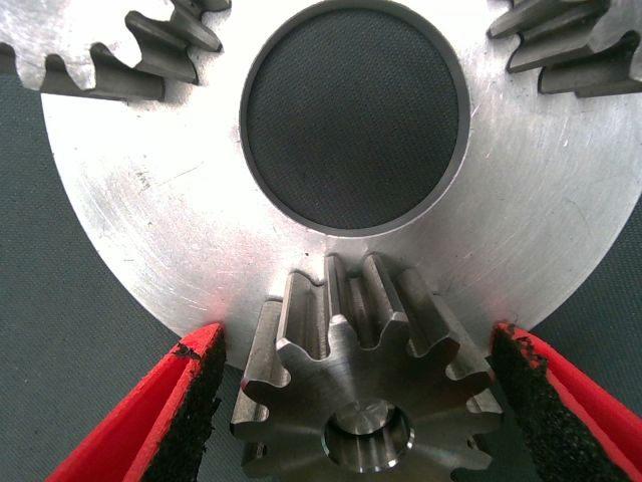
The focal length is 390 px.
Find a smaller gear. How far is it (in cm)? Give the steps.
Position in the image: (364, 386)
Opposite edges: (246, 368), (489, 368)
Size in the image = 489 − 246 = 243 px
Real size ≈ 4.8 cm
Depth = focal length × real size ÷ size in the image = 390 × 4.8 ÷ 243 = 7.7 cm
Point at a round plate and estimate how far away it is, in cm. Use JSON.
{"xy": [540, 195], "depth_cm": 8.9}
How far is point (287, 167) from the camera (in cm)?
9.2
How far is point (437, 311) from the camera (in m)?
0.08
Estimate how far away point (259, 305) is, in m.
0.10
